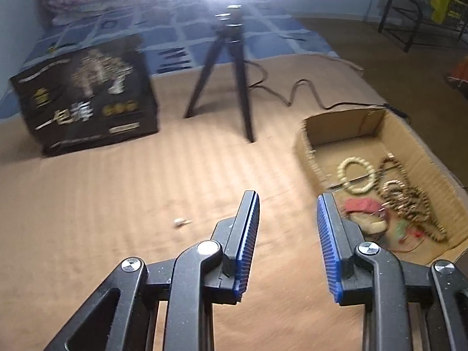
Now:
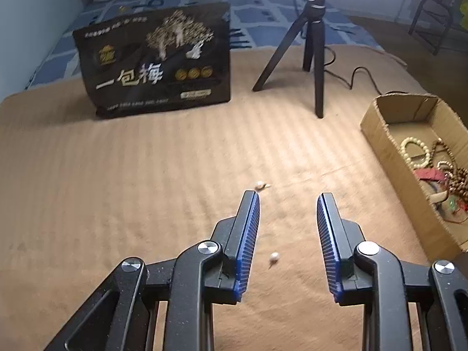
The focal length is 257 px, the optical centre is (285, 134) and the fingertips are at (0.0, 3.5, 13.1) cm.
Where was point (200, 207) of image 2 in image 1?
[125, 244]
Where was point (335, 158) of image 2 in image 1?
[261, 188]
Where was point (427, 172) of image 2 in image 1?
[359, 202]
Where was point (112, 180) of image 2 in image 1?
[56, 217]
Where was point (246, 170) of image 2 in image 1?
[167, 206]
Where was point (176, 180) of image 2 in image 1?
[106, 217]
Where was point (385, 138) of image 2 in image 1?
[309, 167]
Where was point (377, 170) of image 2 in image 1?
[309, 199]
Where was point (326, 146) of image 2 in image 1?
[252, 174]
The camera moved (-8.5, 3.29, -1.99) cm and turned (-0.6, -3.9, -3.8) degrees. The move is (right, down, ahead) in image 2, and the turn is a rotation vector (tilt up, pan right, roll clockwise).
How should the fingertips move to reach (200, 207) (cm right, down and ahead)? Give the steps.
Same point in image 1: (125, 244)
Lens distortion: too large to triangulate
Depth: about 27.6 cm
Right of the camera: about -9.8 cm
Down from the camera: about 8.5 cm
From the fingertips = (right, down, depth) - fingertips = (-9.8, 8.5, 27.6) - (0.0, 3.5, 13.1) = (-9.8, 5.0, 14.5) cm
If I closed now, would that point be between the fingertips? no
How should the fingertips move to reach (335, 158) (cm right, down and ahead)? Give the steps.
Same point in image 1: (261, 188)
Lens distortion: small
With the camera's turn undone = (261, 188) rotated by (0.6, 3.9, 3.8) degrees = (275, 184)
Shift in x = 275 - 335 = -60 px
Pixels from centre = 275 - 285 = -10 px
Depth = (focal length * move right - pixels from centre * move ahead) / shift = (257 * (-8.5) - (-10) * (-1.99)) / (-60) = (-2184.5 - 19.9) / (-60) = -2204.4 / (-60) = 36.7 cm
Right of the camera = (x - centre x) * depth / focal length = (335 - 285) * 36.7 / 257 = 7.1 cm
Down from the camera = (y - centre y) * depth / focal length = (158 - 134) * 36.7 / 257 = 3.4 cm
From the fingertips = (right, down, depth) - fingertips = (7.1, 3.4, 36.7) - (0.0, 3.5, 13.1) = (7.1, -0.1, 23.6) cm
If I closed now, would that point be between the fingertips? no
